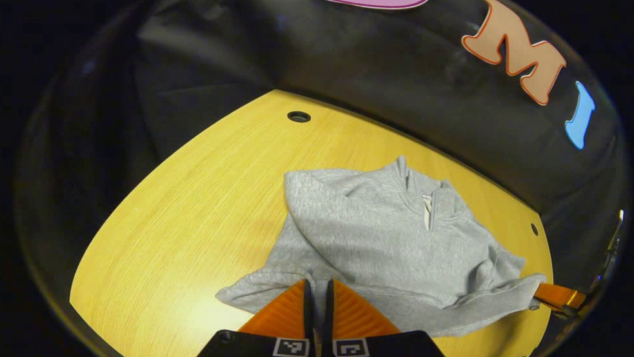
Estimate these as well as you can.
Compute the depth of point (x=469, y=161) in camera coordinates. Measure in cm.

44 centimeters.

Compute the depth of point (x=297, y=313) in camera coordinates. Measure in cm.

9 centimeters.

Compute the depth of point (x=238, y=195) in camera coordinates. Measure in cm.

27 centimeters.

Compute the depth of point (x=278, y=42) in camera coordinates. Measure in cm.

35 centimeters.

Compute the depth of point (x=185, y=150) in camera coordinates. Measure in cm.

32 centimeters.

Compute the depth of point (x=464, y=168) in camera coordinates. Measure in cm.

46 centimeters.

